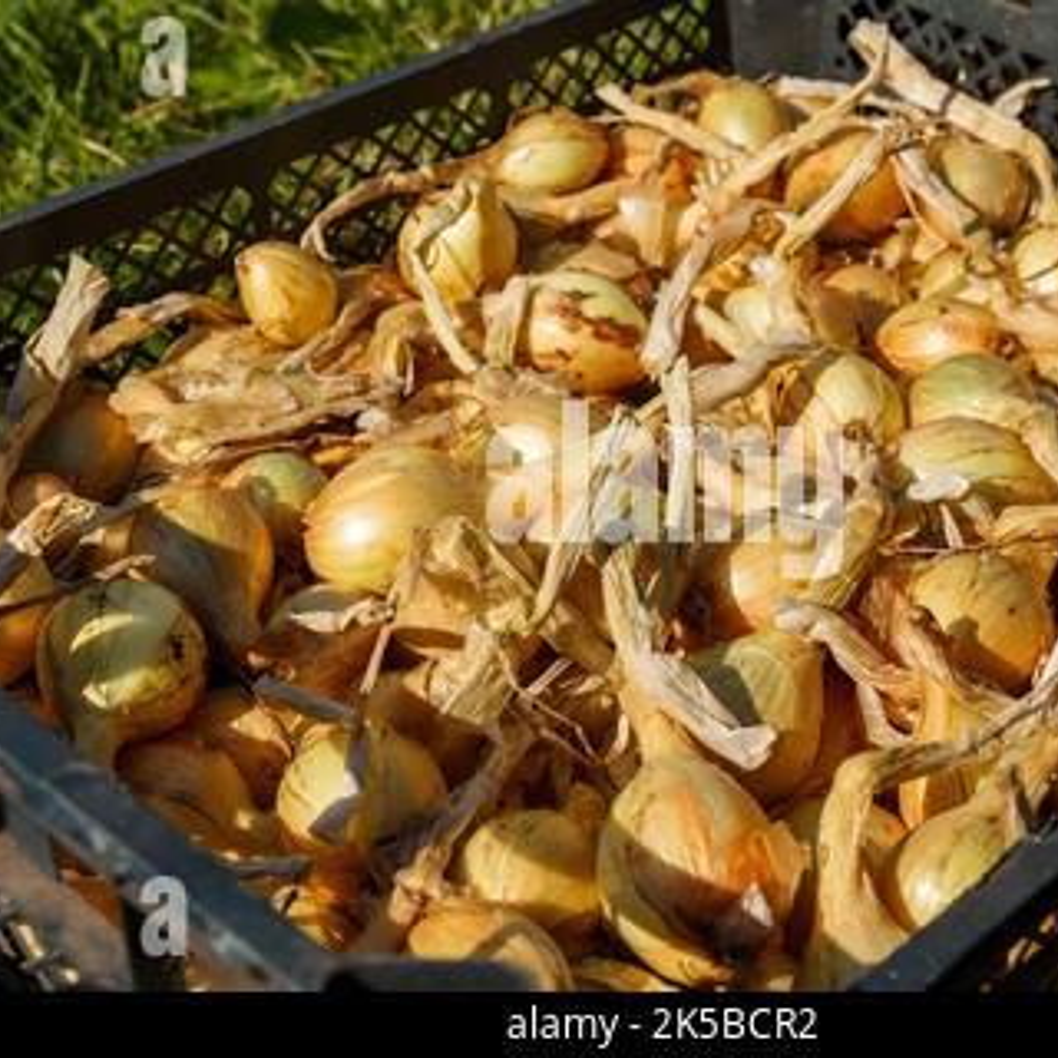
Tell me how far it is between the spot at (527, 203) and the yellow onion @ (695, 871).
1) 91.7 centimetres 2) 195.0 centimetres 3) 20.3 centimetres 4) 43.1 centimetres
4
depth of the yellow onion @ (695, 871)
1) 90.4 centimetres 2) 154.8 centimetres 3) 264.9 centimetres 4) 52.8 centimetres
1
From this vantage point, how far off is the spot at (576, 662)?
1) 299.0 centimetres 2) 173.9 centimetres 3) 514.1 centimetres 4) 101.1 centimetres
4
What's the distance to the spot at (527, 203) from the camera position?
1) 235.8 centimetres 2) 125.9 centimetres
2
How far does the spot at (791, 292) lie from the point of view of this shot?
1) 312.5 centimetres 2) 514.2 centimetres 3) 189.9 centimetres 4) 115.4 centimetres
4
What is the depth value of the spot at (401, 646)?
1) 65.2 centimetres 2) 101.7 centimetres
2
